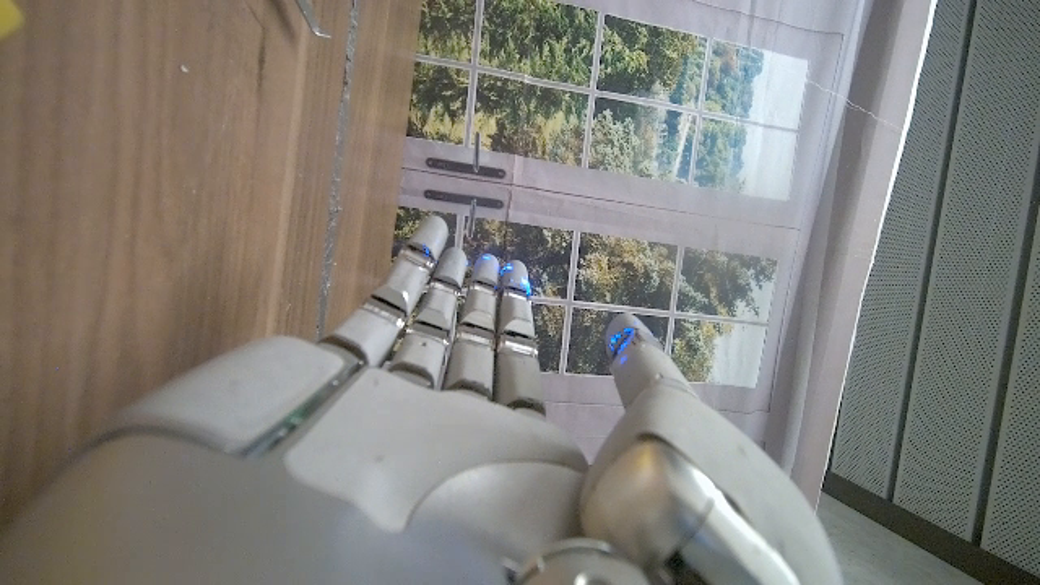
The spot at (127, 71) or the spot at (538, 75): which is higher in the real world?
spot at (538, 75)
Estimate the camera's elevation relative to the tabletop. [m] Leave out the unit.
0.121
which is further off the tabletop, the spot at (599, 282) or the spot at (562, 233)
spot at (599, 282)
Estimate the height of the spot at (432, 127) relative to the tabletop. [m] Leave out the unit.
0.038
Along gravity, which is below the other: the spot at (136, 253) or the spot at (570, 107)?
spot at (136, 253)
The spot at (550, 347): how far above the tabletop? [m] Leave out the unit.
0.276
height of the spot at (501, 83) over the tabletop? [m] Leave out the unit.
0.135
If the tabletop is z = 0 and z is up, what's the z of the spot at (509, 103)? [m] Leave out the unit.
0.152
